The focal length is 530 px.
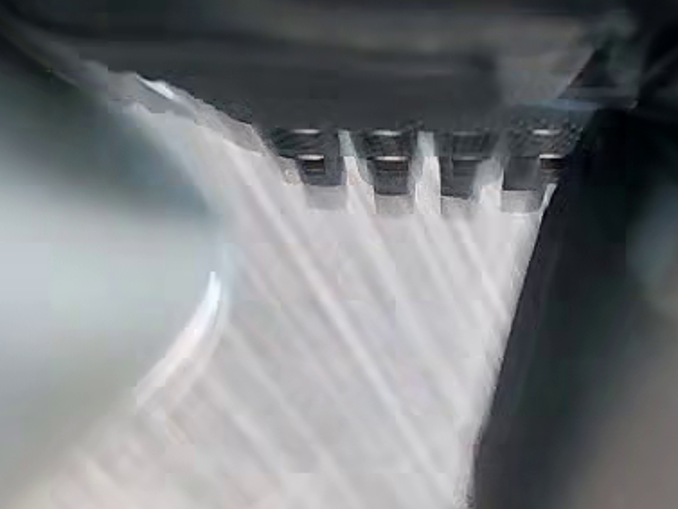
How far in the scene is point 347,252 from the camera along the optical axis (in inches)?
26.21

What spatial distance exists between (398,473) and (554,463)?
0.75 metres

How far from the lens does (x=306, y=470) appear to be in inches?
27.77

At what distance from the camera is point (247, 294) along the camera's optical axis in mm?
644

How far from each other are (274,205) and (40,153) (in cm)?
50.5

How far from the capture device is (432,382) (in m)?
0.73

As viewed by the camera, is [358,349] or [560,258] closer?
[560,258]

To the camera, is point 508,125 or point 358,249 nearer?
point 508,125

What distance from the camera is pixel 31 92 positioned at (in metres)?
0.13

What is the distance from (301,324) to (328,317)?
0.03 meters

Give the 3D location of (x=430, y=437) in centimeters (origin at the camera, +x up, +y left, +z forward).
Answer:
(-26.3, -13.2, 75.0)

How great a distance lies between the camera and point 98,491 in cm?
63.9

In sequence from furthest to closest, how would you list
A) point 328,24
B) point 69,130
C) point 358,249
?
point 358,249
point 69,130
point 328,24

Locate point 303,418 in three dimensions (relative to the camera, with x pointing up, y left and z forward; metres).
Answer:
(-0.209, 0.044, 0.690)

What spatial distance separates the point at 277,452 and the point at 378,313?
0.22m

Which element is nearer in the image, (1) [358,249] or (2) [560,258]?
(2) [560,258]

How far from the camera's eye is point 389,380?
2.341 feet

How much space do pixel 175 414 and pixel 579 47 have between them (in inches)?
26.34

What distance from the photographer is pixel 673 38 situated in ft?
0.13

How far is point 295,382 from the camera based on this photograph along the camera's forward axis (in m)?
0.68

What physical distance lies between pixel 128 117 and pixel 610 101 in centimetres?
12.5

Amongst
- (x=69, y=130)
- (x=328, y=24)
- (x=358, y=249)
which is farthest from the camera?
(x=358, y=249)

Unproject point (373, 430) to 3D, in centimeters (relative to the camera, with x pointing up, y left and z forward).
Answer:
(-23.9, -4.7, 72.1)
